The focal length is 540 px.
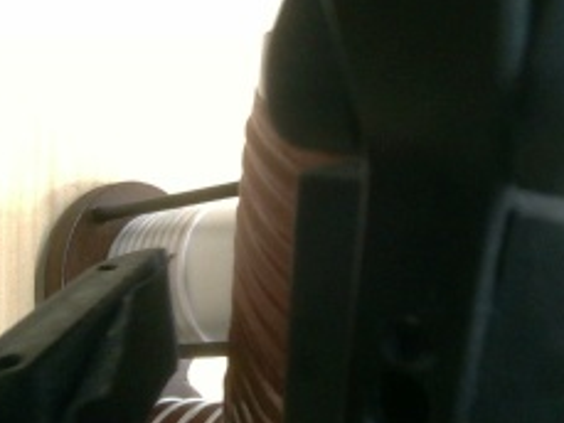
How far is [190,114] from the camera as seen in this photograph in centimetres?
36.5

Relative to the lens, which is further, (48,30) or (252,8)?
(252,8)

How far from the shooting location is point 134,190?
28.8 centimetres

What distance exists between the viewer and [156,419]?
254mm

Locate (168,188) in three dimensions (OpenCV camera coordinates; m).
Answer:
(-0.065, -0.014, 0.334)

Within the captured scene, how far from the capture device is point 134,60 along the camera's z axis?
1.057ft

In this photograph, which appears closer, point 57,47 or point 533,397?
point 533,397

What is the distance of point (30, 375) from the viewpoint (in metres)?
0.071

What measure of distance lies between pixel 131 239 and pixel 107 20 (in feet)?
0.410

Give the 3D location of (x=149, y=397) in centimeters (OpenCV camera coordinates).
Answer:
(-2.2, 3.1, 9.2)

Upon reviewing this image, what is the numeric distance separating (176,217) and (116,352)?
0.181 m

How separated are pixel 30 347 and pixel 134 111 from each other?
0.839ft

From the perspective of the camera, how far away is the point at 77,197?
273 mm

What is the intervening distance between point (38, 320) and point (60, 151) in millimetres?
200

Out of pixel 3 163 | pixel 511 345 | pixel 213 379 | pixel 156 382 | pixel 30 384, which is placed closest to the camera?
pixel 511 345

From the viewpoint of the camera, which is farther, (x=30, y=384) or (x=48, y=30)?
(x=48, y=30)

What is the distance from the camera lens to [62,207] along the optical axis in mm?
265

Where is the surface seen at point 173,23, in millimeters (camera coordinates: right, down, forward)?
(-67, -120, 360)

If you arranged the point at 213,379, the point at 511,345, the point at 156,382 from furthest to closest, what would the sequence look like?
the point at 213,379, the point at 156,382, the point at 511,345

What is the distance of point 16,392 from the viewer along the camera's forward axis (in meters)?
0.071

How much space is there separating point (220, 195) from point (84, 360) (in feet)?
0.505

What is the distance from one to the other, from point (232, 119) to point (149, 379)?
0.333 metres

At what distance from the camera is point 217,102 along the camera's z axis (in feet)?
1.296
